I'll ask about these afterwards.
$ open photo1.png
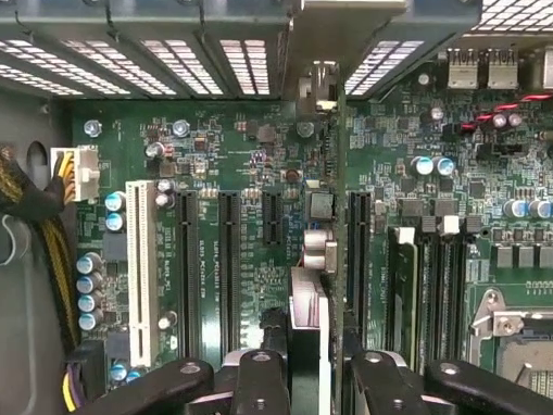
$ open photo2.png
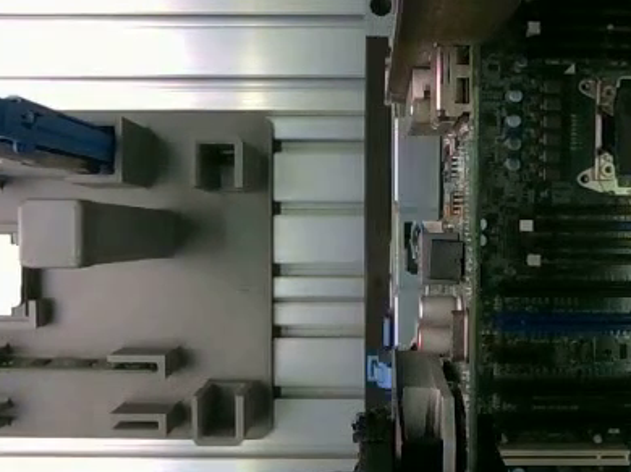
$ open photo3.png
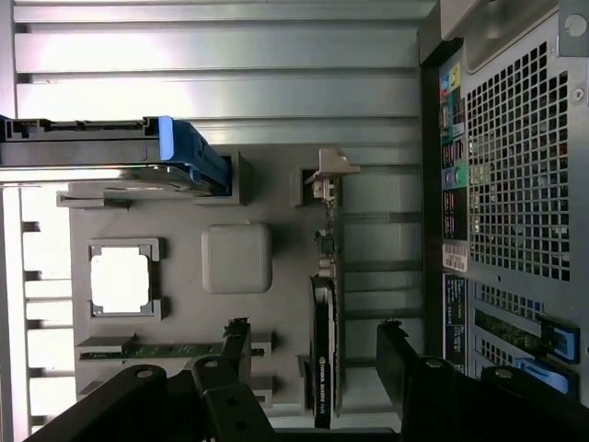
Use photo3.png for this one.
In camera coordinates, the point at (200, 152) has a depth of 6.5 inches.
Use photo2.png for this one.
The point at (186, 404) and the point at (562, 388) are 9.4 inches apart.
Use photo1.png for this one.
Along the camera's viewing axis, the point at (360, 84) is 6.4 inches out.
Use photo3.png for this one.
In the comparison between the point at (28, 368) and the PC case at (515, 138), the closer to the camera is the PC case at (515, 138).
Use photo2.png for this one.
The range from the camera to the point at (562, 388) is 14.8 inches.
